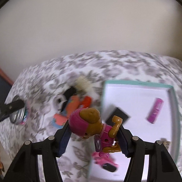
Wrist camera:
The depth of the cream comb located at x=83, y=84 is 26.1 cm.
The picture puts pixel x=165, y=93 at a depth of 20.4 cm.
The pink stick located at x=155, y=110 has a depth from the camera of 18.1 cm.
